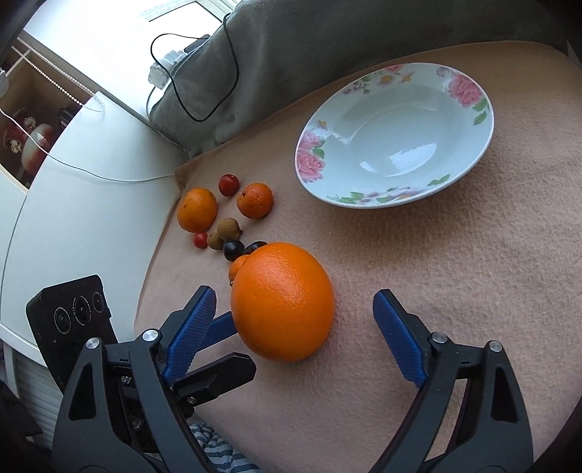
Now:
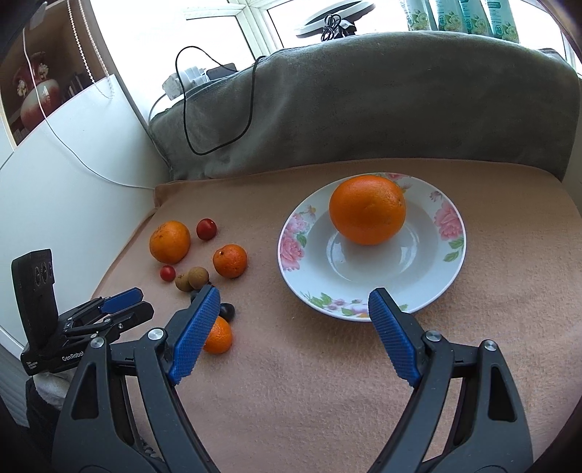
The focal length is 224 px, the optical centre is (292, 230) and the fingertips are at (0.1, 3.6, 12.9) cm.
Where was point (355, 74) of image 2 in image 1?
out of view
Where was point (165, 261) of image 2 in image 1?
[196, 229]
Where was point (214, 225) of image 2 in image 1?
[234, 178]
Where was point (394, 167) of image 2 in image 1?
[392, 64]
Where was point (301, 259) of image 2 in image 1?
[322, 170]
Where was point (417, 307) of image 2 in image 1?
[461, 174]
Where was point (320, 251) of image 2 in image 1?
[341, 156]
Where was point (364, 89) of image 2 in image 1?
[332, 1]
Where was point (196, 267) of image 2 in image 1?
[223, 219]
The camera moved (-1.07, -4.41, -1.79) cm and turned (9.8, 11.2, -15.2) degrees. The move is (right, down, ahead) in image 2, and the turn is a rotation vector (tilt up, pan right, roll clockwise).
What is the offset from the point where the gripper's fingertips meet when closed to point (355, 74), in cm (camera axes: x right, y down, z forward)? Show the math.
Same point in image 1: out of view, so can't triangulate
Depth ≈ 20.8 cm
Right of the camera ≈ 7.3 cm
Down from the camera ≈ -18.1 cm
Offset = (right, down, depth) - fingertips = (7.3, -18.1, 20.8) - (0.1, 3.6, 12.9) = (7.2, -21.7, 7.9) cm
Is that point where the fingertips would close? no
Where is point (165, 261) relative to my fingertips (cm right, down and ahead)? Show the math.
Same point in image 1: (196, 229)
Lens distortion: too large to triangulate
Depth ≈ 30.2 cm
Right of the camera ≈ -19.5 cm
Down from the camera ≈ 4.8 cm
Offset = (right, down, depth) - fingertips = (-19.5, 4.8, 30.2) - (0.1, 3.6, 12.9) = (-19.6, 1.2, 17.3) cm
Is that point where the fingertips would close? no
